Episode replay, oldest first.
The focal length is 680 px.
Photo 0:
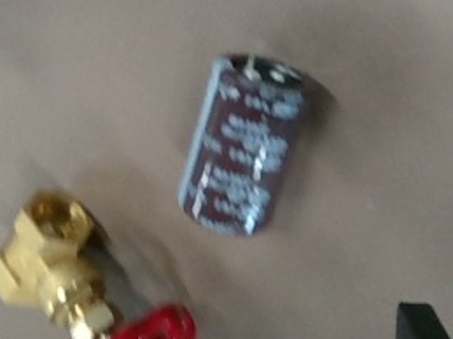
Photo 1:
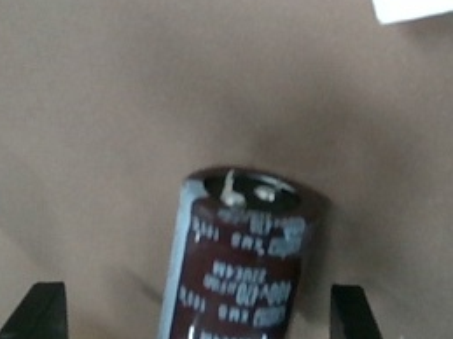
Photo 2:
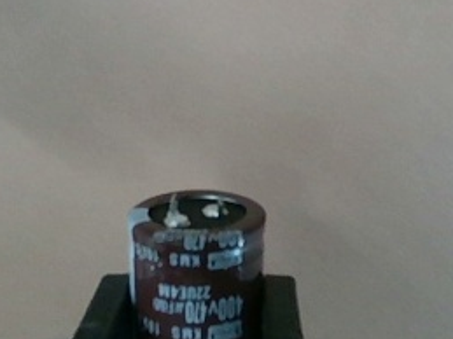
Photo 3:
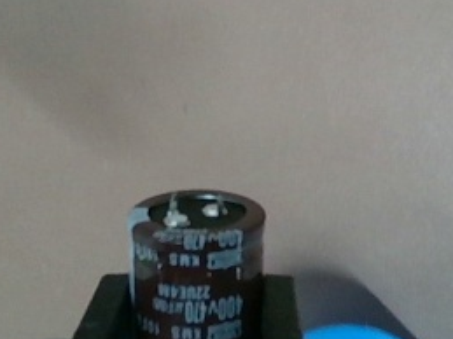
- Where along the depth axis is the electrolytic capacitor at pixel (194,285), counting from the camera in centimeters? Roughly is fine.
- roughly 14 cm
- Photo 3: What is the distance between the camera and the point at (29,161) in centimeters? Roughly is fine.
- roughly 27 cm
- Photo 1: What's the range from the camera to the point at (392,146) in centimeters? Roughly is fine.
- roughly 15 cm
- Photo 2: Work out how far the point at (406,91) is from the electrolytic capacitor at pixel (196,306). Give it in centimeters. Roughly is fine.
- roughly 13 cm
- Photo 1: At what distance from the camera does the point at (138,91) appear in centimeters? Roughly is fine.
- roughly 16 cm
